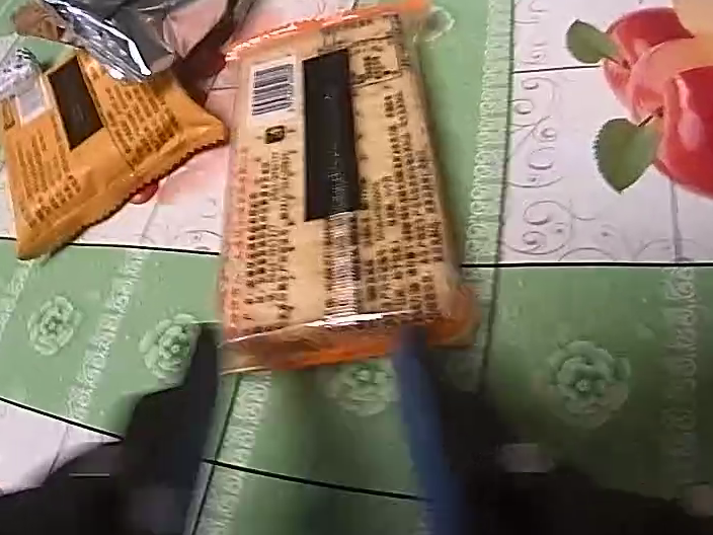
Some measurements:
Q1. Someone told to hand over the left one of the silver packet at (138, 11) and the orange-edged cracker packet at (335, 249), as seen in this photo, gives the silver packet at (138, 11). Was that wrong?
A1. No.

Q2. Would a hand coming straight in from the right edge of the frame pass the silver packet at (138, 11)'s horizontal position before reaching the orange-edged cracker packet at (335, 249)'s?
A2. No.

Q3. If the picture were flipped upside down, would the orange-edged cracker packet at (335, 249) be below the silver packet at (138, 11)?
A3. No.

